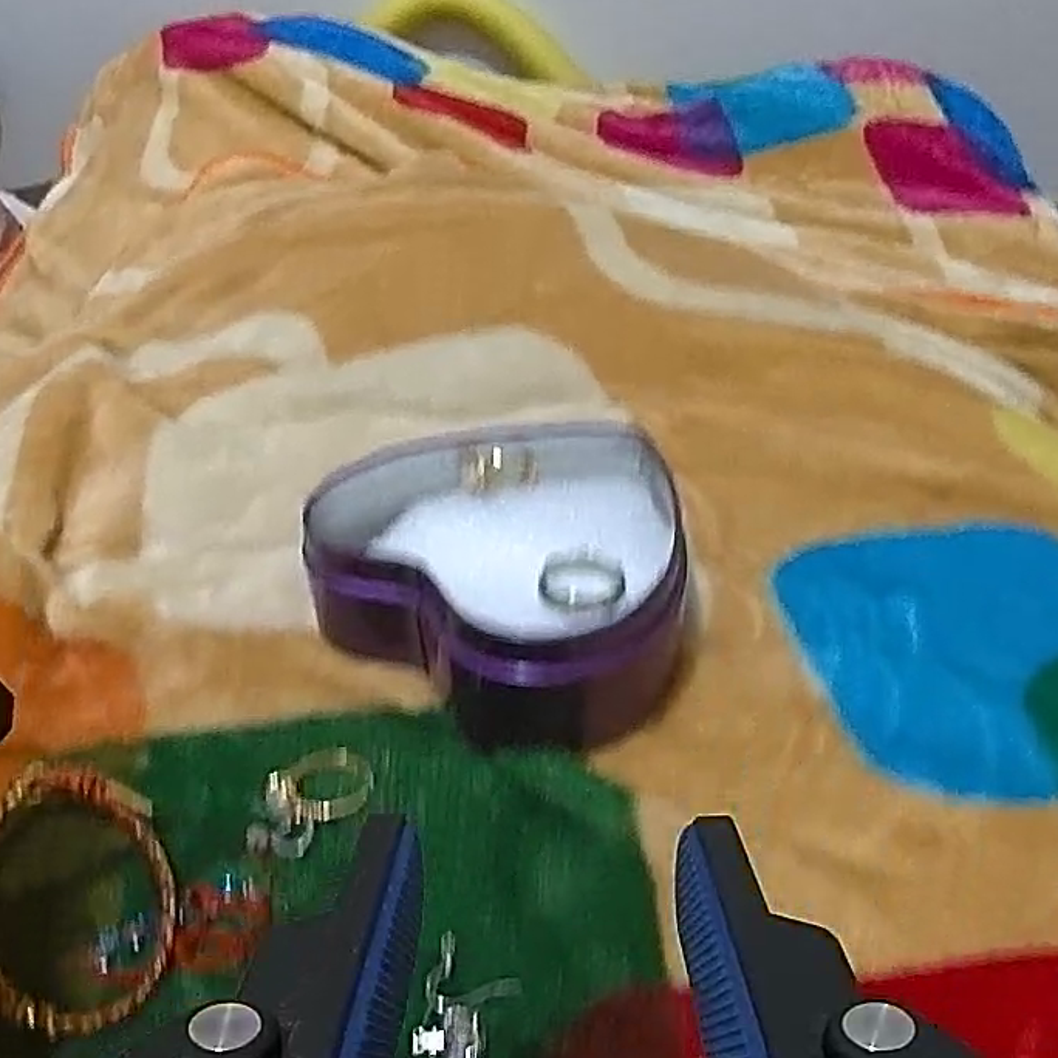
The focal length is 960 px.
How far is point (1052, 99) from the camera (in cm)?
116.1
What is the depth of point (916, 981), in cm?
16.3
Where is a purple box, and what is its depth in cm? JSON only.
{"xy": [503, 579], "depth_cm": 24.0}
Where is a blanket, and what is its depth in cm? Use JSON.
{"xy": [877, 392], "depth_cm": 32.1}
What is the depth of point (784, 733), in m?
0.219
